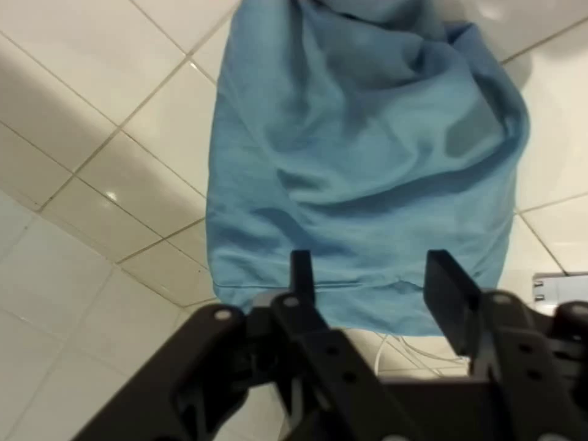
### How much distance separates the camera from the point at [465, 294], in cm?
Around 13.4 centimetres.

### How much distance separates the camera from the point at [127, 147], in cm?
Around 38.6 centimetres.

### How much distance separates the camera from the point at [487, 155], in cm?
Around 21.6 centimetres.

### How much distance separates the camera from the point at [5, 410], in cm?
Around 47.1 centimetres.

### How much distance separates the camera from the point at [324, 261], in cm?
Around 27.1 centimetres.

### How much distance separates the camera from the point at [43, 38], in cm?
Around 31.9 centimetres.

